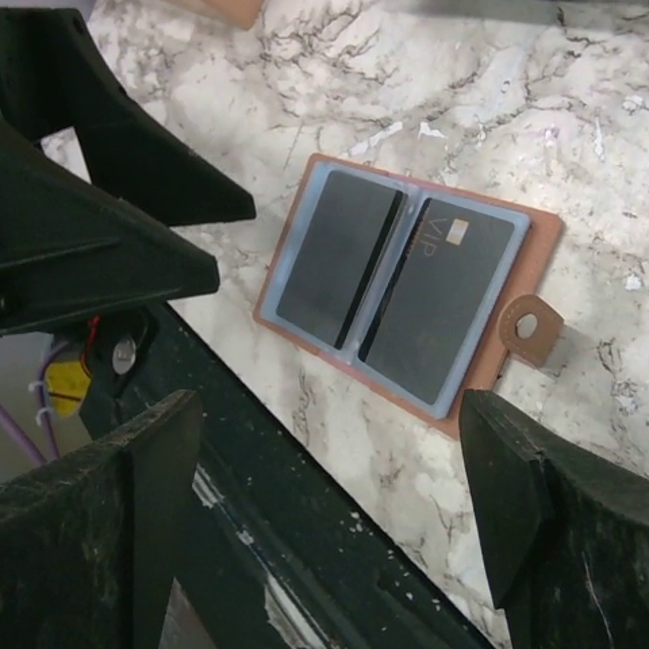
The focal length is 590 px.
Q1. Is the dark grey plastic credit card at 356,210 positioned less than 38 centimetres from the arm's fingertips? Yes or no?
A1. yes

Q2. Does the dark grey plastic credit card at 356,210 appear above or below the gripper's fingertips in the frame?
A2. above

